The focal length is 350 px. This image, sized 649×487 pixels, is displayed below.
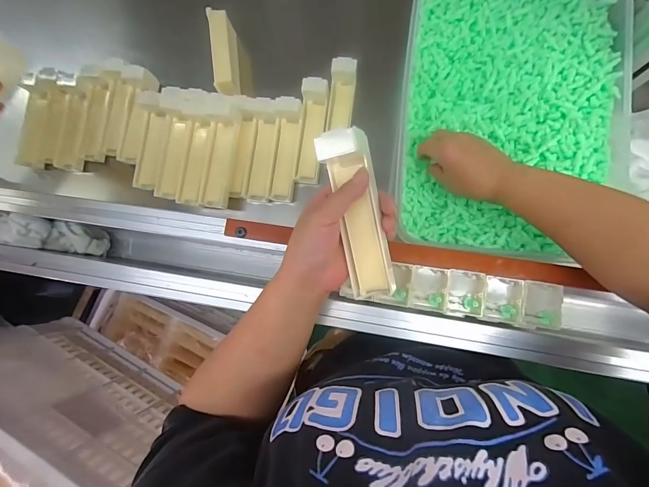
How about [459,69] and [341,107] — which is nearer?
[459,69]

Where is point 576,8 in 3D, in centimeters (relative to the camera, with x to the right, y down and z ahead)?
(30.2, -28.2, 42.2)

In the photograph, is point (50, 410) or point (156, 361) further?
point (156, 361)

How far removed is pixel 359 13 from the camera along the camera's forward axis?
6.616 feet

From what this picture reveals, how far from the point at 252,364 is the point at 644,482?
0.26m

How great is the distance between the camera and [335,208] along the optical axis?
0.28 metres

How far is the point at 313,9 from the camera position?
6.532ft

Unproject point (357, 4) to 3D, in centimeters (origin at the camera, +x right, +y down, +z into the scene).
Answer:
(18.5, -135.2, 199.5)

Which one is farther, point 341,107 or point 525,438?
point 341,107

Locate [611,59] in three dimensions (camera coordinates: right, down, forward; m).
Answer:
(0.330, -0.211, 0.404)

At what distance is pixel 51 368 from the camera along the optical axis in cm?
47.7

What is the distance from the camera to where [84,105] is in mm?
571

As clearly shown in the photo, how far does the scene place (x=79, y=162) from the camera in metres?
0.56

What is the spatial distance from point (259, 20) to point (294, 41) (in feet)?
0.72

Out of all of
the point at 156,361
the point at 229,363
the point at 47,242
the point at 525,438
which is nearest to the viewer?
the point at 525,438

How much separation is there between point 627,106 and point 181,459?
0.55m

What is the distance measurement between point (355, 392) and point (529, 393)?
0.12 metres

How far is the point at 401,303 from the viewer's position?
0.36 meters

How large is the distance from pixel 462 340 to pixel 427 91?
0.31 meters

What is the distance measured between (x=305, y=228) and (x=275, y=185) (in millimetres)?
252

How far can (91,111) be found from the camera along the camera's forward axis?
0.57m

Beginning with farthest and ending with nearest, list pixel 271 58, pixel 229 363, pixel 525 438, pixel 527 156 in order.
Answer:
1. pixel 271 58
2. pixel 527 156
3. pixel 229 363
4. pixel 525 438

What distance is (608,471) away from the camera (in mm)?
189
